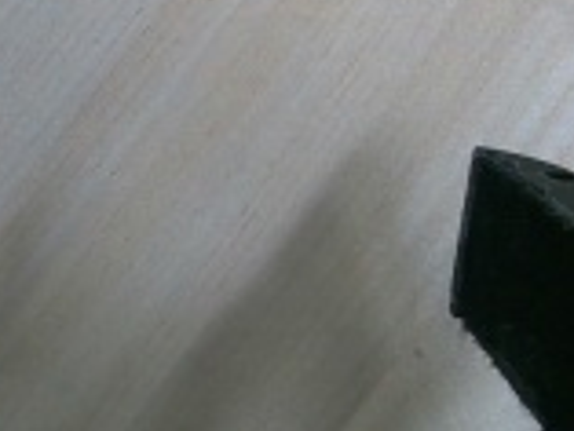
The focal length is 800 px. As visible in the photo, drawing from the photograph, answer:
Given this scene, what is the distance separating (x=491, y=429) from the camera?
12.8cm

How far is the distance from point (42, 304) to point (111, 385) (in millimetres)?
16

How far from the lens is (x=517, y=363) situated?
92 millimetres

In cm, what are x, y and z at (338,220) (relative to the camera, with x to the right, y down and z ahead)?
(0.7, 0.1, 12.7)

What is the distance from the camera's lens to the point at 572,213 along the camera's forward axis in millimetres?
84

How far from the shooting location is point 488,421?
5.05 inches

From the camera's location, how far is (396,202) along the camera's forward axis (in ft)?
0.422

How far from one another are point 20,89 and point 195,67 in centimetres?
2.8

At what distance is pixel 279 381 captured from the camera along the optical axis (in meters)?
0.123

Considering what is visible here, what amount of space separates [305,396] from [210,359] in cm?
1.5

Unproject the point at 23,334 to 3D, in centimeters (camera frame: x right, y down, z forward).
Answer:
(-4.0, 1.8, 11.6)

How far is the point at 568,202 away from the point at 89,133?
0.069 meters

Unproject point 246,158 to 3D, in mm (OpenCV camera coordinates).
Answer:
(-7, -9, 125)

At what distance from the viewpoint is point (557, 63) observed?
135mm

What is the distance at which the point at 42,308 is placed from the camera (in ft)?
0.385

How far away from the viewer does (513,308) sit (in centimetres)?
9.2
